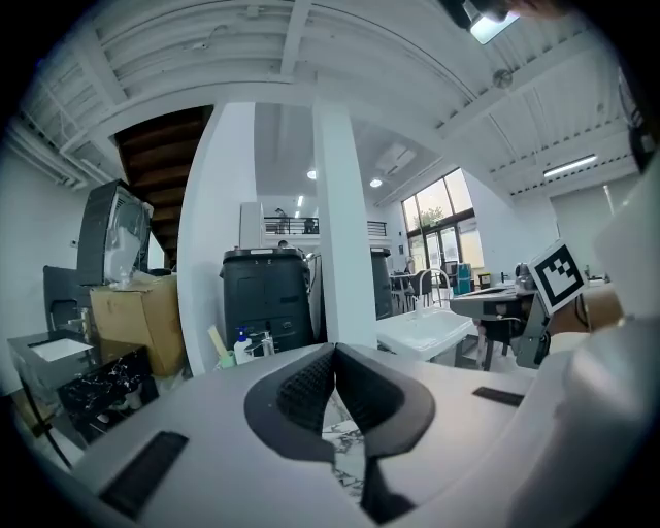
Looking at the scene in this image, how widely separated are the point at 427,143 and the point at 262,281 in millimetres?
2376

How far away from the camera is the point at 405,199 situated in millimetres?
6268

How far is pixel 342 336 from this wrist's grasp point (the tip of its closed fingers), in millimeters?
669

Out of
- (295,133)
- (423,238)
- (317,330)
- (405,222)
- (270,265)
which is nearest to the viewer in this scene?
(270,265)

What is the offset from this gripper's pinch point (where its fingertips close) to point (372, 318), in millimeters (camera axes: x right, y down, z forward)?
(206, 221, 662)

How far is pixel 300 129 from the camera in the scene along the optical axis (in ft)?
10.31

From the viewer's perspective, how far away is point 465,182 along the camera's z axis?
3.85 meters

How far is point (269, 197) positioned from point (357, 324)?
254.04 inches

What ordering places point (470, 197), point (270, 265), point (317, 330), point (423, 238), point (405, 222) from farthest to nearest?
1. point (405, 222)
2. point (423, 238)
3. point (470, 197)
4. point (317, 330)
5. point (270, 265)

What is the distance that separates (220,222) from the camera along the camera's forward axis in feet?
3.84

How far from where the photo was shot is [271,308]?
0.91 m

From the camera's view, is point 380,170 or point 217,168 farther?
point 380,170

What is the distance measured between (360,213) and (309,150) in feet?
14.66

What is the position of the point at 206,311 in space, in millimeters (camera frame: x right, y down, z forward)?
(-819, 307, 841)

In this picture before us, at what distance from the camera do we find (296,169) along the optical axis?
4626 millimetres

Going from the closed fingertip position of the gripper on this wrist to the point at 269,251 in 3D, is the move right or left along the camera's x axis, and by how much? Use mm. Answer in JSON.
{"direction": "left", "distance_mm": 378}

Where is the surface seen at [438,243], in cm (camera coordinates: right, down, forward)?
(404.5, -81.4, 517.7)

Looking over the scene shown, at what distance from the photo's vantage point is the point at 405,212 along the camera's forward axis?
633.5 centimetres

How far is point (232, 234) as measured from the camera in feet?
5.05

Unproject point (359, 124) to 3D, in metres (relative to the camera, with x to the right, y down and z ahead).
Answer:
(0.721, -3.665, 3.184)

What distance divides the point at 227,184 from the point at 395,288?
332.0 centimetres

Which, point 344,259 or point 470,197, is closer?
point 344,259

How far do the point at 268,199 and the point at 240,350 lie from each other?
6447mm

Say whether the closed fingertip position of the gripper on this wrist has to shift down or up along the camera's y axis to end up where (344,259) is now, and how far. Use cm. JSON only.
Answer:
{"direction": "up", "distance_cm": 8.3}

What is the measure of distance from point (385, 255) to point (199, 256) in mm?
1372

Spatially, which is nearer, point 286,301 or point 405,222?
point 286,301

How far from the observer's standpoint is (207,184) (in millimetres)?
867
